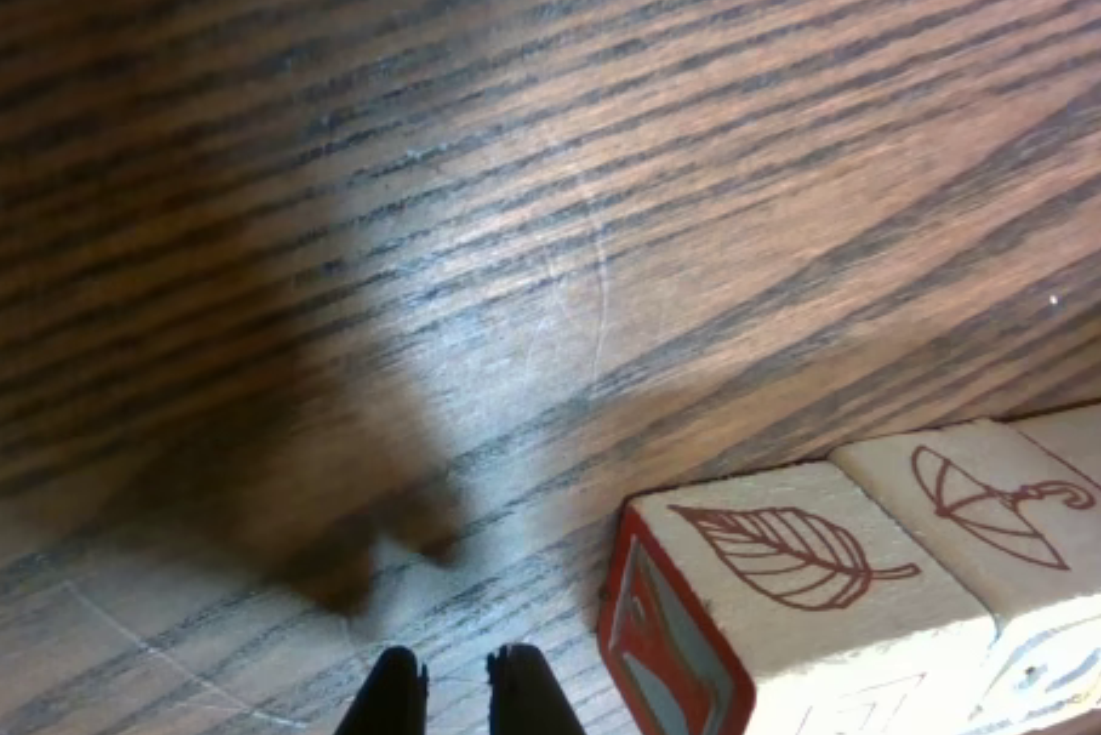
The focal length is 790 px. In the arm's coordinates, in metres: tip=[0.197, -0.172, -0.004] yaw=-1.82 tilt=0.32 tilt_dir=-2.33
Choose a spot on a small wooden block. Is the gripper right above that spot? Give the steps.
Small wooden block: at (794, 636)
Going straight down, the gripper lands at: (422, 629)
Offset right in the image ≈ 0.034 m
Offset up in the image ≈ 0.017 m
Image right, in the arm's axes = (cos(yaw), sin(yaw)) = (cos(-1.82), sin(-1.82)) = (-0.247, -0.969)
Image up, in the arm's axes = (-sin(yaw), cos(yaw)) = (0.969, -0.247)
Move = offset right × image right + offset up × image up = 0.034 × (-0.247, -0.969) + 0.017 × (0.969, -0.247) = (0.008, -0.037) m
Goal = tip + move = (0.197, -0.172) + (0.008, -0.037) = (0.205, -0.209) m
Distance to move = √(0.008² + (-0.037)²) = 0.038 m
Lined up (within 0.02 m)? 0.038 ≥ 0.02, so no
